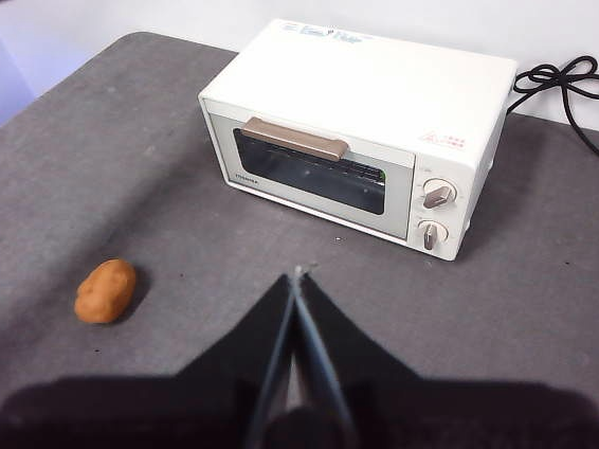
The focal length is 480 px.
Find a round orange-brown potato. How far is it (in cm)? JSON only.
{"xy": [105, 292], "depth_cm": 61.1}
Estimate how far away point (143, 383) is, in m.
0.057
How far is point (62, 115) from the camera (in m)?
0.955
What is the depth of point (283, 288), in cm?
11.8
